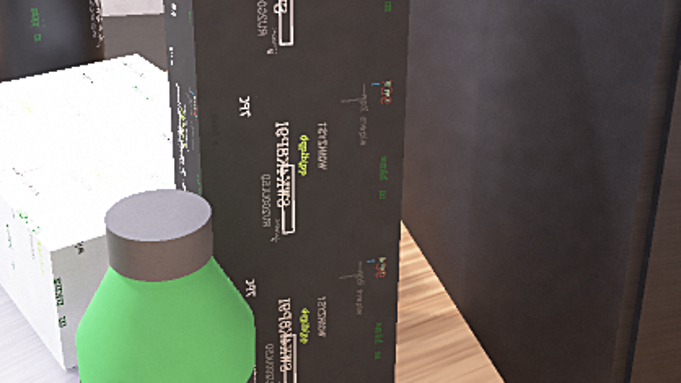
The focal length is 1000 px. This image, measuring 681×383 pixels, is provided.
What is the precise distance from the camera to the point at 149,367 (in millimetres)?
282

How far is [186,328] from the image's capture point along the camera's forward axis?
0.28m

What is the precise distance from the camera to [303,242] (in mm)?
363

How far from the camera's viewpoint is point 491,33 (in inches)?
15.31

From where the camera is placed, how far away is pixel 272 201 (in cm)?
35.1
